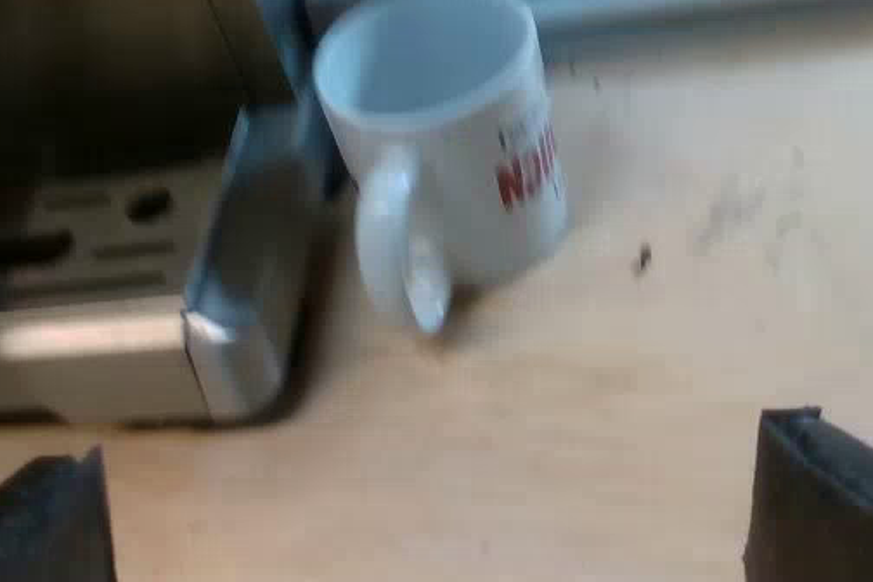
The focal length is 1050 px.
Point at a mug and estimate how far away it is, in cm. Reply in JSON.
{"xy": [428, 73], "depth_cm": 40.2}
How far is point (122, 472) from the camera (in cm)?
39.7
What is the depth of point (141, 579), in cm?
36.4
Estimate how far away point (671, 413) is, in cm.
35.5
